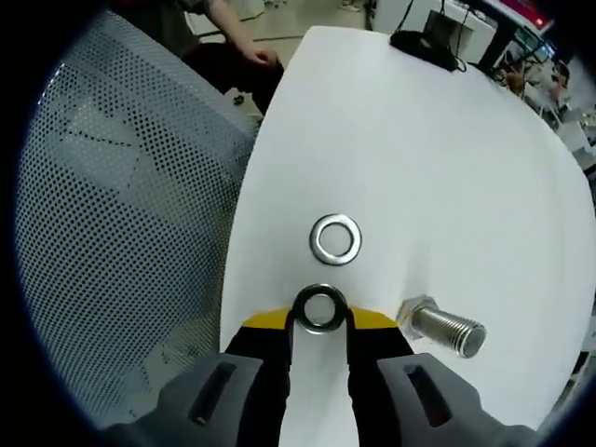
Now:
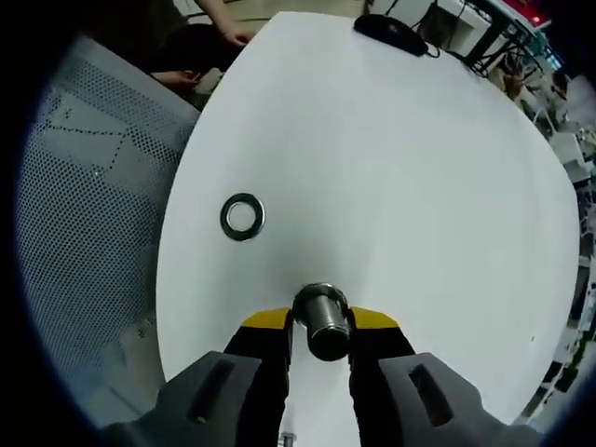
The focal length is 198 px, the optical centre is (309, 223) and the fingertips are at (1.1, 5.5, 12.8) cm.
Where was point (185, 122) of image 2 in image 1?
[243, 135]
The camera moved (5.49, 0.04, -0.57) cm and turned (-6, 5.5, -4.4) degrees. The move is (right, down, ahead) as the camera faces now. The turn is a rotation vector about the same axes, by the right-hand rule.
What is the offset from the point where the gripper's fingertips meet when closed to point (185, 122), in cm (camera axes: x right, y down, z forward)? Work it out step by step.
In image 1: (243, 135)
Lens distortion: too large to triangulate
Depth ≈ 15.4 cm
Right of the camera ≈ -12.7 cm
Down from the camera ≈ -10.5 cm
Offset = (right, down, depth) - fingertips = (-12.7, -10.5, 15.4) - (1.1, 5.5, 12.8) = (-13.8, -16.0, 2.6) cm
Would the fingertips close on that exact spot? no
